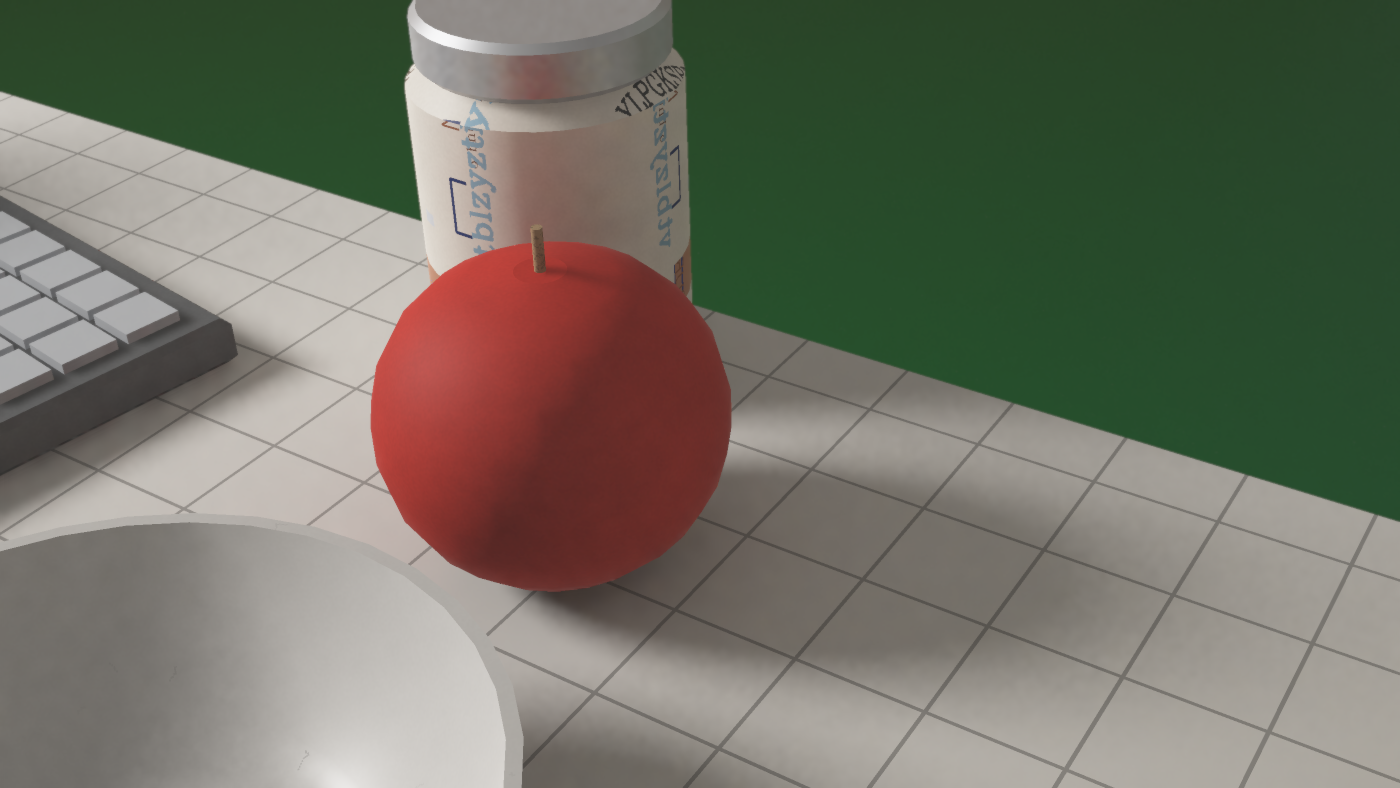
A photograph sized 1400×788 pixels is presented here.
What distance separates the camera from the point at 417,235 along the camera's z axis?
1.717 ft

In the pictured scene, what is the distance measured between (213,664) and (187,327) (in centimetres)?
14.2

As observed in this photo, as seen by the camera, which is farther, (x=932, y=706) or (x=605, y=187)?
(x=605, y=187)

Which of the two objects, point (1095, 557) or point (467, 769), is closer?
point (467, 769)

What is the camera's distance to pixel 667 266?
43.4cm

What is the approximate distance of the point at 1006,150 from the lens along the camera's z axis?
2.720m

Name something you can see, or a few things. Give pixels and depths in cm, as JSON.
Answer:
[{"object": "jar", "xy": [550, 128], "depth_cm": 39.6}]

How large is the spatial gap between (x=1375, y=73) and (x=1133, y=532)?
2831 millimetres

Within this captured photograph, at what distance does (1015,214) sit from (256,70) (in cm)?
143.1

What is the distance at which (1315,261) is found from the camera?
2.396 metres

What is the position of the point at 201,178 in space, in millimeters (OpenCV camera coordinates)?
(-166, -72, 561)

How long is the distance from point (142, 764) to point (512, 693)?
88 millimetres

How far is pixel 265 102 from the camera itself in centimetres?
295.1

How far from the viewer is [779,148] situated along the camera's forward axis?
274.7 centimetres

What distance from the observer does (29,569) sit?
0.332 m

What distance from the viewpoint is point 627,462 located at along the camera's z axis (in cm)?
34.0

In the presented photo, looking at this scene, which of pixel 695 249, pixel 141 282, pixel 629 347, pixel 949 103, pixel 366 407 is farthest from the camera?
pixel 949 103

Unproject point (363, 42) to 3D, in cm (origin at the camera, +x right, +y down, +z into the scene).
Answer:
(-63.5, -66.4, 317.4)
